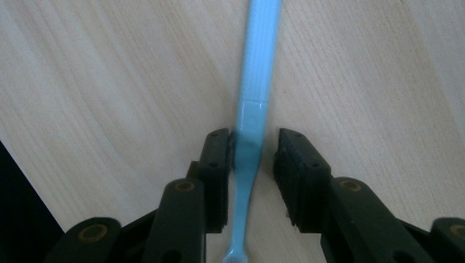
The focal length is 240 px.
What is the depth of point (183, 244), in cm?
4.8
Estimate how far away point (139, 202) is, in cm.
11.6
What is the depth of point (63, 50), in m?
0.103
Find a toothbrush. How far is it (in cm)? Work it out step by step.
Position in the image: (258, 66)
Opposite edges: (236, 129), (263, 132)
Apparent size = √((263 − 236)² + (132 − 129)²) = 27 px
Real size ≈ 1.1 cm
Depth = focal length × real size / apparent size = 240 × 1.1 / 27 = 9.8 cm
